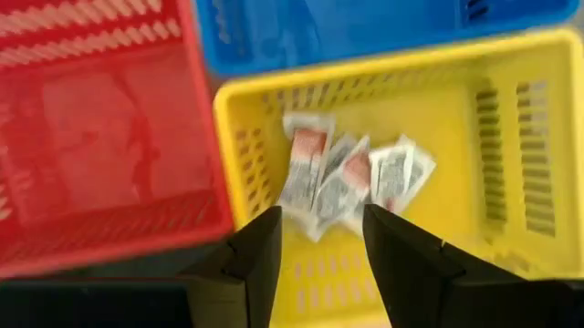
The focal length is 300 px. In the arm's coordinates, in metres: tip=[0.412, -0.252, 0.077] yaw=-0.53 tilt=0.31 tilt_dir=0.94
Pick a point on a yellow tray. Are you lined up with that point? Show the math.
Yellow tray: pixel (511, 164)
Where the gripper would land: (308, 193)
Error right in the image: about 0.107 m
Error up in the image: about 0.017 m
Image right, in the arm's axes = (cos(yaw), sin(yaw)) = (cos(-0.53), sin(-0.53)) = (0.863, -0.506)
Image up, in the arm's axes = (-sin(yaw), cos(yaw)) = (0.506, 0.863)
Move = error right * image right + error up * image up = 0.107 * (0.863, -0.506) + 0.017 * (0.506, 0.863) = (0.101, -0.039) m
New position = tip + move = (0.412, -0.252) + (0.101, -0.039) = (0.513, -0.291) m
Length of the move = sqrt(0.101^2 + (-0.039)^2) = 0.108 m
Lined up (within 0.02 m)? 0.108 >= 0.02, so no
